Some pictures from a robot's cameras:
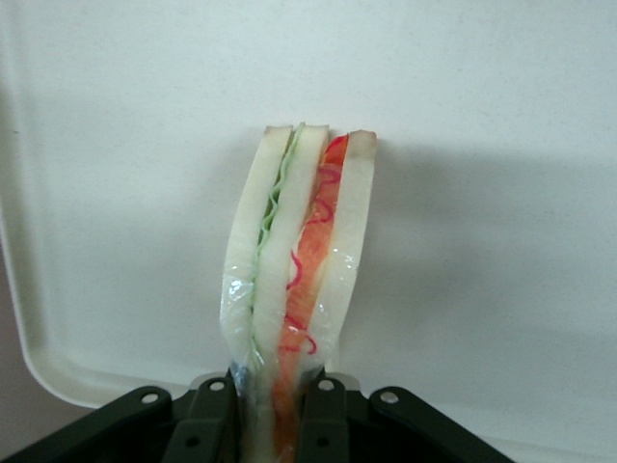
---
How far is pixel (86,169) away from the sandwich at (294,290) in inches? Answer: 5.4in
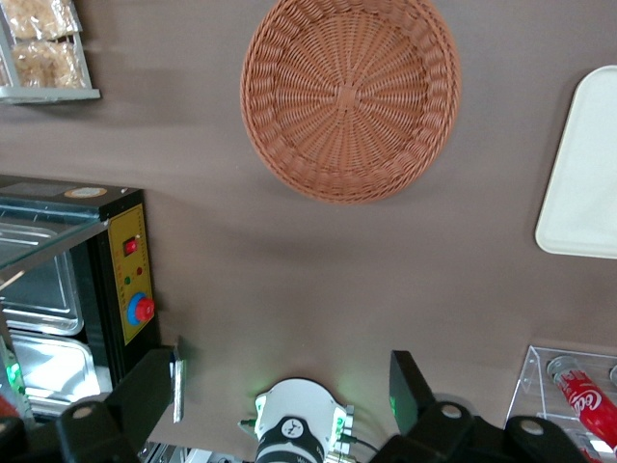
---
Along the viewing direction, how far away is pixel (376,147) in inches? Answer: 22.2in
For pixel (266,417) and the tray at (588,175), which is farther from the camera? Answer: pixel (266,417)
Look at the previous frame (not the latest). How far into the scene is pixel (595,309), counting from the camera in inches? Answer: 7.3in
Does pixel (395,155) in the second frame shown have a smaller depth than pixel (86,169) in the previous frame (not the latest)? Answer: nope
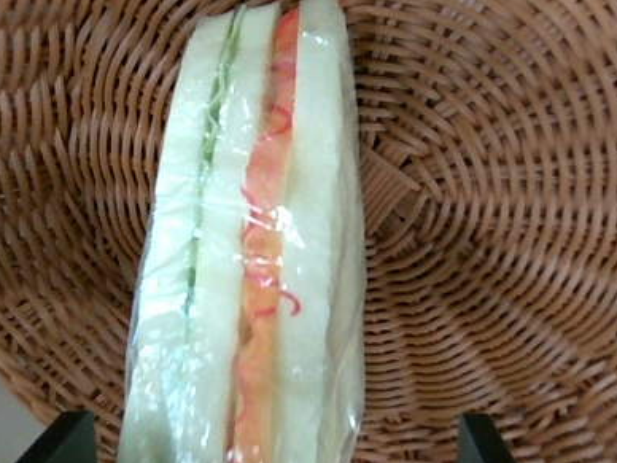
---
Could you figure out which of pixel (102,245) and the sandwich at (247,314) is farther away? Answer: pixel (102,245)
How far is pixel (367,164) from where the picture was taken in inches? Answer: 8.4in
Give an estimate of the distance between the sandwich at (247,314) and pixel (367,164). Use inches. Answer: 3.4in
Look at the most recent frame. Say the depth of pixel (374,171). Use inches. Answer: 8.4in
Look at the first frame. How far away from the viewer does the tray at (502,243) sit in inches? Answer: 7.0in
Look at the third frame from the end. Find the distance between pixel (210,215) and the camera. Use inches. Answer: 7.5in
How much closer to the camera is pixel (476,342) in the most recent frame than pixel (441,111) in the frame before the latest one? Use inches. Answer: 10.5in
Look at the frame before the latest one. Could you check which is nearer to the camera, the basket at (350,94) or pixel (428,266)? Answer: the basket at (350,94)
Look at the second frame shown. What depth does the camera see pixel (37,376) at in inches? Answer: 28.0in
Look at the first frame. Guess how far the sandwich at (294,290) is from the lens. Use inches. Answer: 4.7in
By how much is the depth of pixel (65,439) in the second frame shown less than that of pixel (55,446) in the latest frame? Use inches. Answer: 1.4in
